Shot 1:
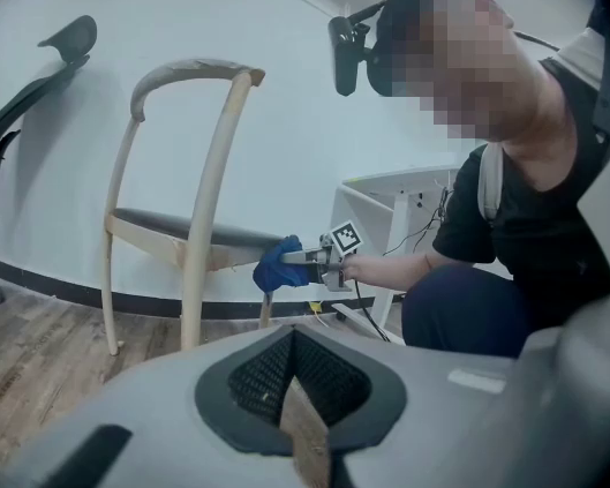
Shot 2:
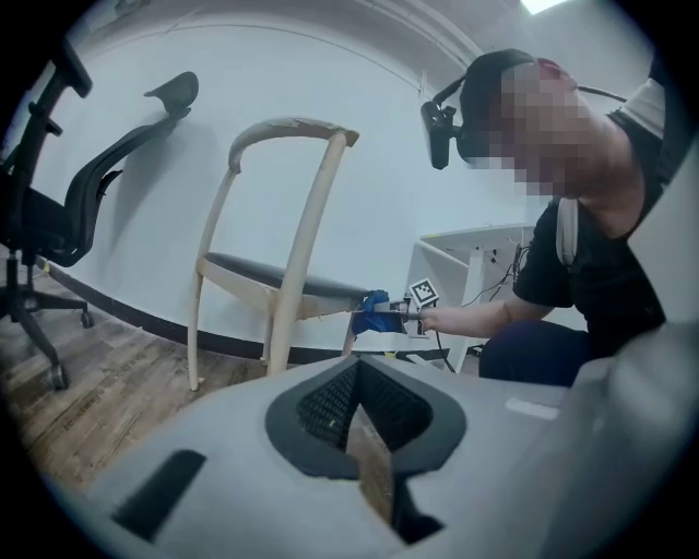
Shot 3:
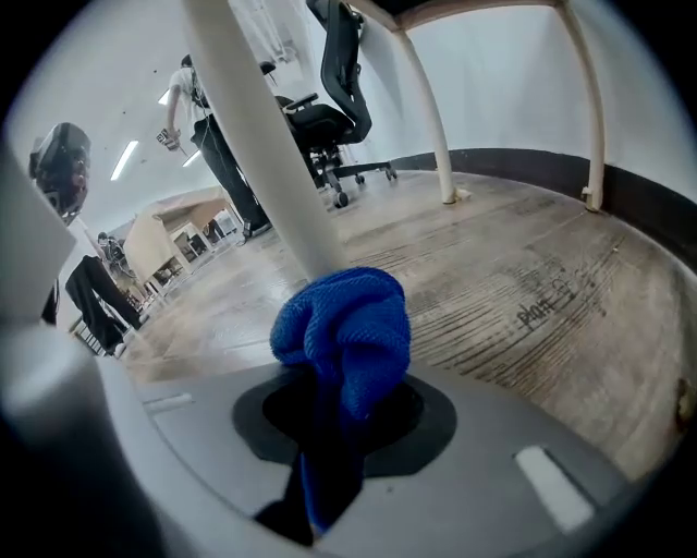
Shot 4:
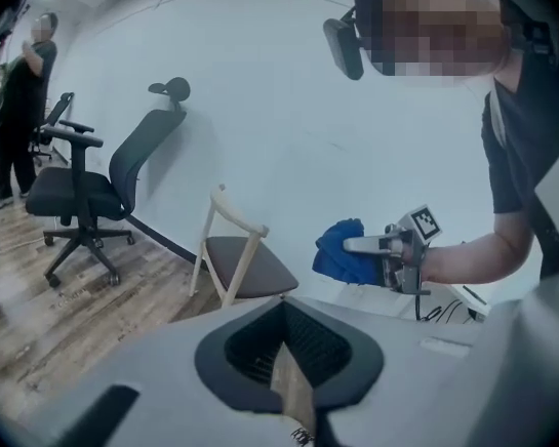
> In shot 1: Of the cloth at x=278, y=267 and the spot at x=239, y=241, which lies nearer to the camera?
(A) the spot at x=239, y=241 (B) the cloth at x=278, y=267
(A) the spot at x=239, y=241
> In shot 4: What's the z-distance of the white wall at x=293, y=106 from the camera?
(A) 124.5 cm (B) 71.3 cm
(B) 71.3 cm
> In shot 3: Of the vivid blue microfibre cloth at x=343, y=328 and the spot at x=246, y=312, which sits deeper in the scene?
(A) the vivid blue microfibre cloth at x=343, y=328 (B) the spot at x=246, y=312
(B) the spot at x=246, y=312
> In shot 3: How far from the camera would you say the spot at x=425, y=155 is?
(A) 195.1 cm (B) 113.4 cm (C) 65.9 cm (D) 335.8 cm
(C) 65.9 cm
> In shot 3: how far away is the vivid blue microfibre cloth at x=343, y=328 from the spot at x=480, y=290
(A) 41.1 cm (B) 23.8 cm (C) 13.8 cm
(C) 13.8 cm
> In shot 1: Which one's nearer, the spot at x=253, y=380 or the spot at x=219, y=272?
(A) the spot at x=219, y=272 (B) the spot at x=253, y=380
(B) the spot at x=253, y=380
